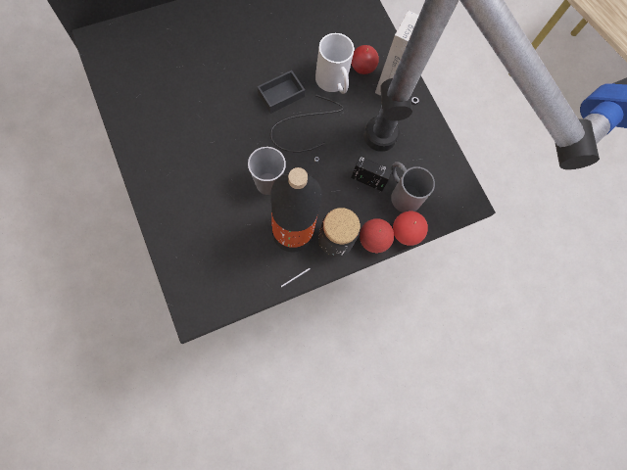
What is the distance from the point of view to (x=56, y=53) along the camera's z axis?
6.352ft

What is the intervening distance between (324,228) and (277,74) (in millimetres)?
442

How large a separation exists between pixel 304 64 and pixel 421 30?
465 mm

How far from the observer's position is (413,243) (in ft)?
3.346

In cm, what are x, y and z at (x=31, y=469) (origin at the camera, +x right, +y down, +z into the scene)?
(-88.8, 74.0, 152.3)

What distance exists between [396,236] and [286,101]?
403 mm

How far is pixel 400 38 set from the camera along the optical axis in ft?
3.169

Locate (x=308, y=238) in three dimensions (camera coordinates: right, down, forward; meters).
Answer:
(-0.011, 0.007, 0.979)

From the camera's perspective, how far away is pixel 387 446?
63.54 inches

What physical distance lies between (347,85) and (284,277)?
449 millimetres

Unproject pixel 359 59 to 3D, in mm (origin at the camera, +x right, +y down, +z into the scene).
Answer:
(106, -410, 1125)

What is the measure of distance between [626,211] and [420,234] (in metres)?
1.369

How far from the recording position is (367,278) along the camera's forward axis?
1769mm

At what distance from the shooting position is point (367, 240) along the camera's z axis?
100.1 centimetres

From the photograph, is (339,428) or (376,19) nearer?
(376,19)

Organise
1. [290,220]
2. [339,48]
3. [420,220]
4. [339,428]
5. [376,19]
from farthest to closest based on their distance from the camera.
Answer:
[339,428], [376,19], [339,48], [420,220], [290,220]

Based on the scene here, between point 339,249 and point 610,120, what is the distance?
52.7cm

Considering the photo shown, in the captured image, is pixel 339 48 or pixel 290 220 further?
pixel 339 48

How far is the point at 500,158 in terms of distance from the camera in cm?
194.4

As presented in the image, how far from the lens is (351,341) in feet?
5.584

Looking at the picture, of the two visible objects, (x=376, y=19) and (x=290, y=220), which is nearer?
(x=290, y=220)

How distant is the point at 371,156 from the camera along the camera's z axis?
1116mm

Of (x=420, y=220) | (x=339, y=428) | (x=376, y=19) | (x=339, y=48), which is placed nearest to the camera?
(x=420, y=220)
